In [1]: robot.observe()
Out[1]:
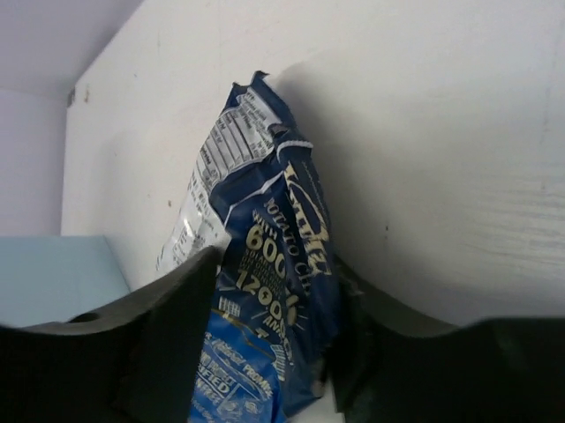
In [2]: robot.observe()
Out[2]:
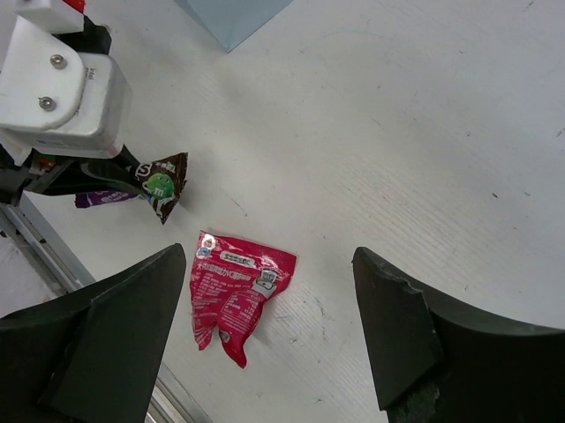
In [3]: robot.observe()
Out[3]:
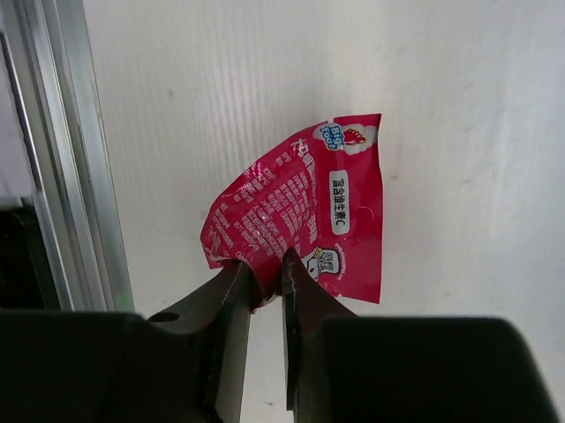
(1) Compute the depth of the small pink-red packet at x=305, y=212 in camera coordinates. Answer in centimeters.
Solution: 14.1 cm
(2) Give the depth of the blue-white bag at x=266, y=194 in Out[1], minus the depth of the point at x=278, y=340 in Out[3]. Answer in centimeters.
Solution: -8.3 cm
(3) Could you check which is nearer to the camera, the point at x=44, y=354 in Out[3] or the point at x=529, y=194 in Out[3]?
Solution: The point at x=44, y=354 in Out[3]
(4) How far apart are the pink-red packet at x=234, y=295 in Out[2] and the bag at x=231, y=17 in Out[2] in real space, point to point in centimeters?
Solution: 23.8 cm
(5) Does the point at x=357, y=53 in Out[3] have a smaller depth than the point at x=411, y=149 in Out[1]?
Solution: No
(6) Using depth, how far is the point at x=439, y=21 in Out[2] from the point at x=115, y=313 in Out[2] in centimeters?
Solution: 32.1 cm
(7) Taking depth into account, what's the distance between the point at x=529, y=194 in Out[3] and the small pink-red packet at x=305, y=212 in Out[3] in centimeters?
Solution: 11.4 cm
